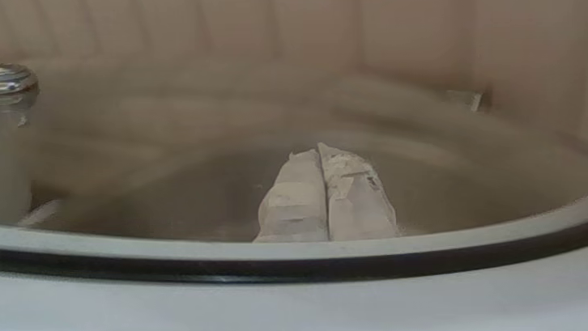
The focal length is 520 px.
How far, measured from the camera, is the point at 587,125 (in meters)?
0.337

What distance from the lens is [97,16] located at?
0.504 meters

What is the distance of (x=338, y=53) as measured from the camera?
1.310ft

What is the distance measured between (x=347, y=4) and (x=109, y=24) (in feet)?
0.822

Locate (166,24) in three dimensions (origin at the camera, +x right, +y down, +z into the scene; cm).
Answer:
(-11.4, -12.4, 46.5)

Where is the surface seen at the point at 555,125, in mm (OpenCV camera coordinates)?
(172, -26, 349)

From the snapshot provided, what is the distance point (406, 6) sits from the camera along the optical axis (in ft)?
1.163

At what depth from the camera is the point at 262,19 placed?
1.362 feet

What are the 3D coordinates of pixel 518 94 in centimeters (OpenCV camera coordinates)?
(14.8, -4.7, 35.0)

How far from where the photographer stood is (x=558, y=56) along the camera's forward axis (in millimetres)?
325

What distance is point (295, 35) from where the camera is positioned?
40.8cm

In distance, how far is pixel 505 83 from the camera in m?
0.351

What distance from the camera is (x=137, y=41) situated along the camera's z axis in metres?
0.496
